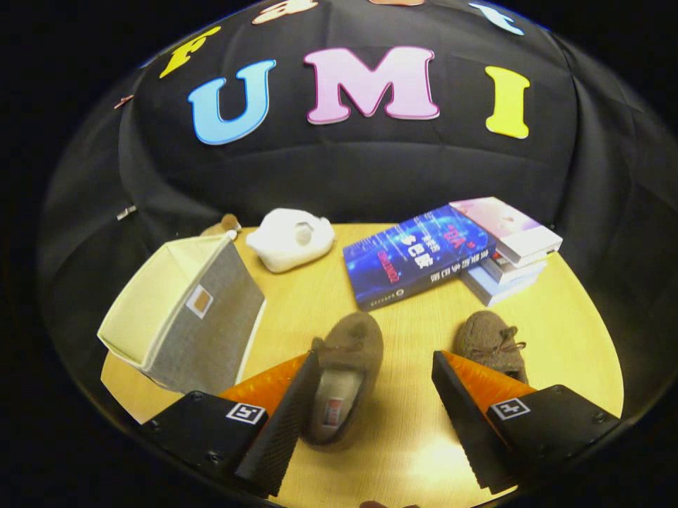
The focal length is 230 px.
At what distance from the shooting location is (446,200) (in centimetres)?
64.8

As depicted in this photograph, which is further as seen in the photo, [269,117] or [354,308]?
[269,117]

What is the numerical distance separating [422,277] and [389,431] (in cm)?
27.3

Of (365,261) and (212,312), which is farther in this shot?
(365,261)

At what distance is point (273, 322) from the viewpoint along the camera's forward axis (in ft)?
1.313

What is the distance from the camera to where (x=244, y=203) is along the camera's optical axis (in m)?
0.752

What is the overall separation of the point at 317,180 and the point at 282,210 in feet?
0.724

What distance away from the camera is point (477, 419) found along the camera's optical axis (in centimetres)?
5.5

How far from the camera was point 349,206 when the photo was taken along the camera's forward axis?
70.1 cm

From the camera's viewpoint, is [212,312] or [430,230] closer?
[212,312]

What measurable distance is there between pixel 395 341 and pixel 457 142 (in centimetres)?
61.1

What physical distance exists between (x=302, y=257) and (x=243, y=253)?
239mm

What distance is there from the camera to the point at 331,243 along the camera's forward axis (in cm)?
53.2

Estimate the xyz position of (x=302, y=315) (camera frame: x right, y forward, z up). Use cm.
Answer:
(-6.9, 40.5, -12.5)

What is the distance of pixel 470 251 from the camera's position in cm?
34.4

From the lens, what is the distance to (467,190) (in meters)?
0.614

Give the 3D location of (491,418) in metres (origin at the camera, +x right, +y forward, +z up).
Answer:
(0.053, 0.050, -0.071)

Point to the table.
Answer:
(414, 451)

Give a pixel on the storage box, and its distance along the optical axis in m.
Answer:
(184, 314), 0.230 m
